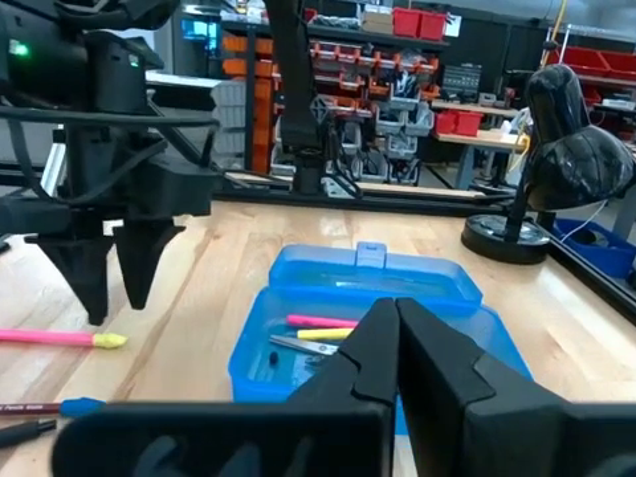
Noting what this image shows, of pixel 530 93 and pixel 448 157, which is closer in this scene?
pixel 530 93

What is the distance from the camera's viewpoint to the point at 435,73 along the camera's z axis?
6.763ft

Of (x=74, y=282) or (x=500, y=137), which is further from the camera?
(x=500, y=137)

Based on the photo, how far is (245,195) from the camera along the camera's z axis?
71.1cm

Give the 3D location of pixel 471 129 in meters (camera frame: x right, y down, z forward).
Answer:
(0.819, -0.583, 2.233)

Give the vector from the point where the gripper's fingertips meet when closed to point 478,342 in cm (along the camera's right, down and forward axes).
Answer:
(12.8, 7.6, 27.1)

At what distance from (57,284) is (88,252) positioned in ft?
0.539

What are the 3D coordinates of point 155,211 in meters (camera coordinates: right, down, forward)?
(-0.118, -0.020, 0.325)

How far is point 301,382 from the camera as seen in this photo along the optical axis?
330 millimetres

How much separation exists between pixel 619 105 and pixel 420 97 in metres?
2.183

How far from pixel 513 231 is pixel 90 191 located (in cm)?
52.8

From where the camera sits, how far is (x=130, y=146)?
1.042 ft

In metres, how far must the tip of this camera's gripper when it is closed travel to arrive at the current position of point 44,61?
0.273

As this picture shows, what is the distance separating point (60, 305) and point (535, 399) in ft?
1.462

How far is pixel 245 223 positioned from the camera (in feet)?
2.055

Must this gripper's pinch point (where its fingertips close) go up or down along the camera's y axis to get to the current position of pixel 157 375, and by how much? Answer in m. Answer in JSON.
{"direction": "down", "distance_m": 0.084}

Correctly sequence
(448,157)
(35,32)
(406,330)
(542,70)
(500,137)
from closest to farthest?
(406,330) → (35,32) → (542,70) → (500,137) → (448,157)

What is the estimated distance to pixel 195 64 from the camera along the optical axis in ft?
13.735

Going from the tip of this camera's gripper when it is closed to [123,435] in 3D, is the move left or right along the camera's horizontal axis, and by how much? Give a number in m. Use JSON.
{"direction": "left", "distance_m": 0.035}

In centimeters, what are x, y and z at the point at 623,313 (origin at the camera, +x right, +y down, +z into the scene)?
(34.4, 8.4, 45.4)

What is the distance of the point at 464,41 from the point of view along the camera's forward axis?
3629 millimetres

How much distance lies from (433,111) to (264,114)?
3.018 feet

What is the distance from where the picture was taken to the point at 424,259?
52.6 centimetres

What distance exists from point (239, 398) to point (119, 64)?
242 millimetres

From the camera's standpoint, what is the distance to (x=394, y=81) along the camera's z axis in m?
2.077

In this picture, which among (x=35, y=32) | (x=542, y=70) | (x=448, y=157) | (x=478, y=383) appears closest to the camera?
(x=478, y=383)

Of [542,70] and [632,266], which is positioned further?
[632,266]
